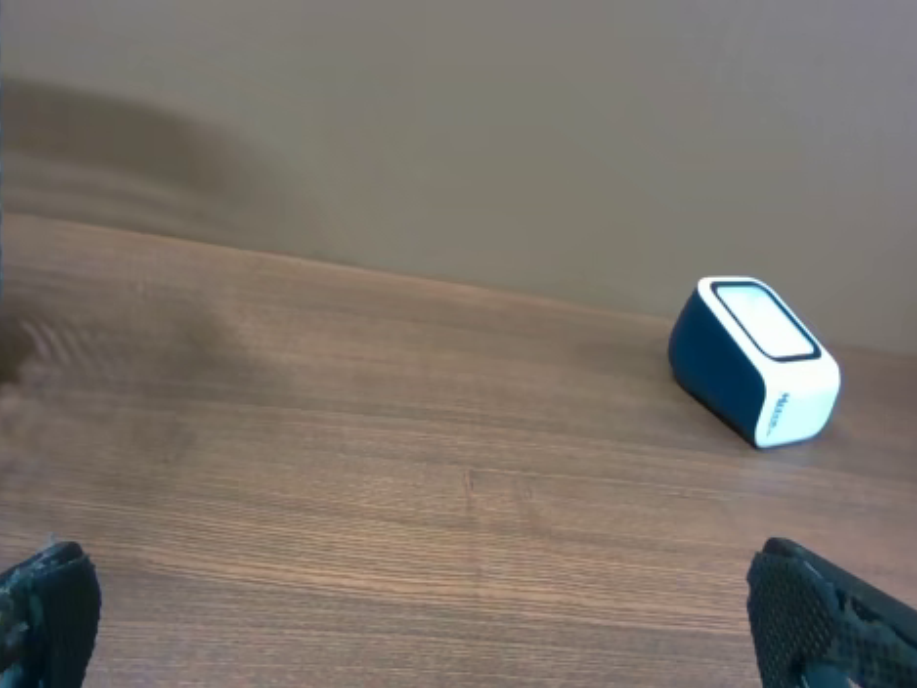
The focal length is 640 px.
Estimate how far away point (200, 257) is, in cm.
55.9
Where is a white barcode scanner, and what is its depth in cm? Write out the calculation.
Location: (753, 364)
Edge pixels: (685, 305), (826, 419)
Apparent size = √((826 - 685)² + (419 - 305)²) = 181 px
Actual size ≈ 13.4 cm
Distance = focal length × actual size / apparent size = 640 × 13.4 / 181 = 47.4 cm
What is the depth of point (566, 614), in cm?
30.3
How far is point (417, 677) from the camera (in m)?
0.260
